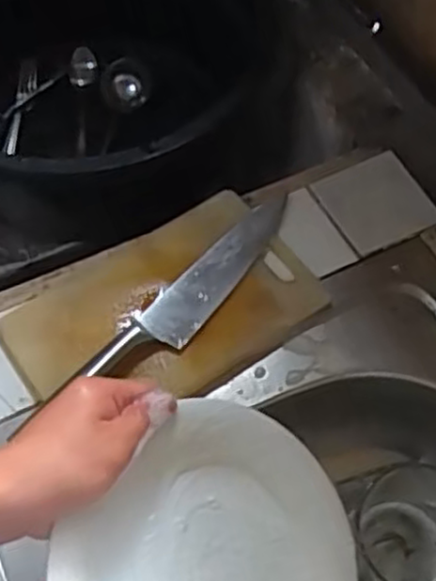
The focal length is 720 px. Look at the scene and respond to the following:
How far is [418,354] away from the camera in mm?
600

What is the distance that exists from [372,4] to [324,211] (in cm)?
25.6

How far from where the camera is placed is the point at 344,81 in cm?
78.0

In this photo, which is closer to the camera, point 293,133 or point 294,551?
point 294,551

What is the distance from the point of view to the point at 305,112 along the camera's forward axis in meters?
0.794

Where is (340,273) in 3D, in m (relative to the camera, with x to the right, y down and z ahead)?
(0.108, -0.015, 0.636)

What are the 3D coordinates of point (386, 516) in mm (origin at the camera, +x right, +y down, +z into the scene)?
(145, 194, 623)

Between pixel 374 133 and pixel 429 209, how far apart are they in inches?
5.78

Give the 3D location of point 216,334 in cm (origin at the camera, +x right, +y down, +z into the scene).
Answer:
(-0.1, 3.6, 58.7)

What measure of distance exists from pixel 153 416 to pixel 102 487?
0.173ft

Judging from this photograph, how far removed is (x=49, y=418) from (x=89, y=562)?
83mm

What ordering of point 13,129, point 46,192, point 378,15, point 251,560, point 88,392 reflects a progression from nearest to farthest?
1. point 88,392
2. point 251,560
3. point 378,15
4. point 46,192
5. point 13,129

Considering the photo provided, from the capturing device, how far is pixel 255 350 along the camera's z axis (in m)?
0.587

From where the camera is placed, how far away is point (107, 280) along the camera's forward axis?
24.46 inches

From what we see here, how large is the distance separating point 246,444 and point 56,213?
0.484 m

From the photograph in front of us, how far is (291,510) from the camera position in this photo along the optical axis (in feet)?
1.549

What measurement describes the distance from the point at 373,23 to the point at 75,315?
44.4cm

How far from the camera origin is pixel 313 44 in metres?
0.784

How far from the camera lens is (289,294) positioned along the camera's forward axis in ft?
1.998

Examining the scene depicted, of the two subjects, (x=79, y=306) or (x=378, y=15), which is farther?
(x=378, y=15)

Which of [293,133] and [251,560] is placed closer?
[251,560]

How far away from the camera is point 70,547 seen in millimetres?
393

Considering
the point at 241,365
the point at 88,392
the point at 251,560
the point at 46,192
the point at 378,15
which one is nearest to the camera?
the point at 88,392
